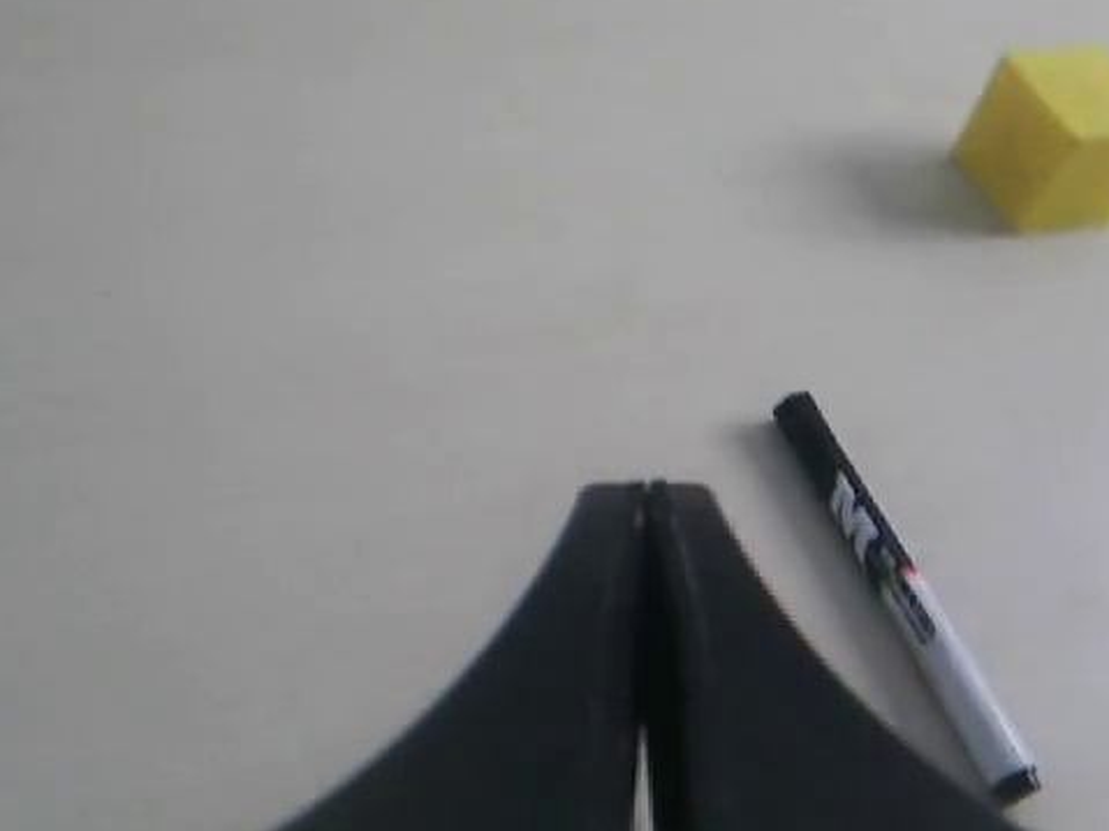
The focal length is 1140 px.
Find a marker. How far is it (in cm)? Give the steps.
Location: (964, 693)
Opposite edges: (790, 394), (1023, 794)
Apparent size = sqrt((1023 - 790)^2 + (794 - 394)^2) = 463 px
True size: about 14.5 cm
Depth = focal length * true size / apparent size = 1140 * 14.5 / 463 = 35.7 cm
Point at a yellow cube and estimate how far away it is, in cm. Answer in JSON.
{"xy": [1068, 130], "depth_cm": 49.0}
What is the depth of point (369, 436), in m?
0.386
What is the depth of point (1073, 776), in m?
0.347
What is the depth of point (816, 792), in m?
0.066
